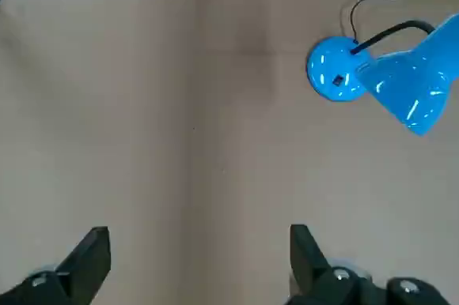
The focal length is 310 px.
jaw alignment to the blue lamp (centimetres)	right: 21, up: 7
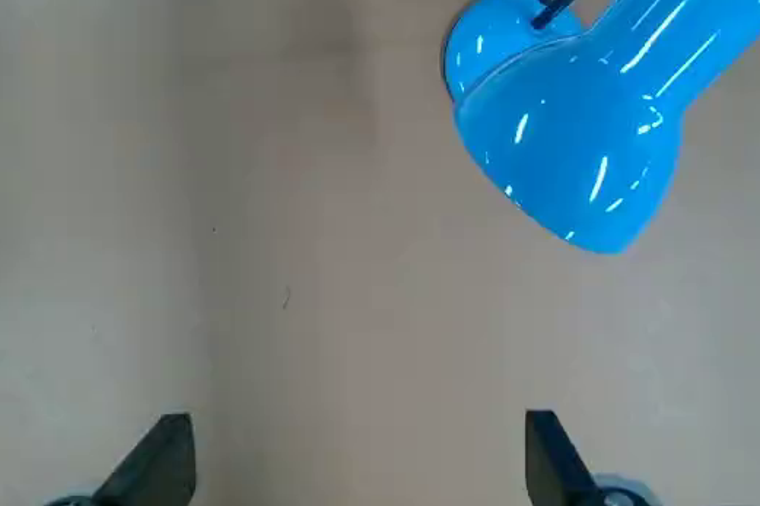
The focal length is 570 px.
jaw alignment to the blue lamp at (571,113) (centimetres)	right: 8, up: 9
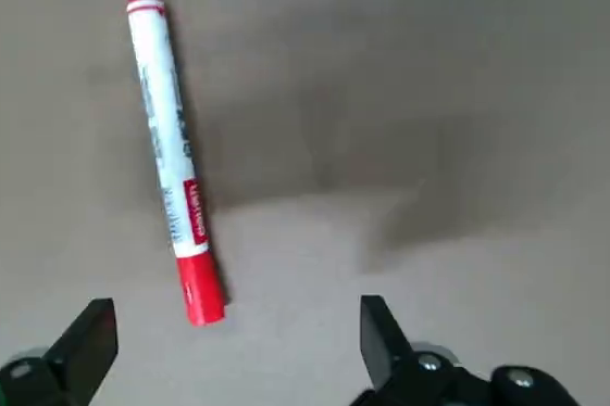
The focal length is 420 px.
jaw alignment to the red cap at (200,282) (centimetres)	left: 2, up: 1
